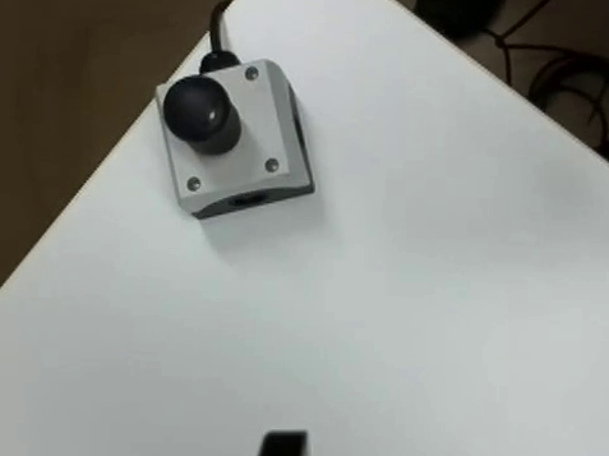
Operator: Where along the depth axis is the black knob, counting from the camera in mm?
Robot: 518
Operator: What would you say the width of the black knob is in mm?
Robot: 47
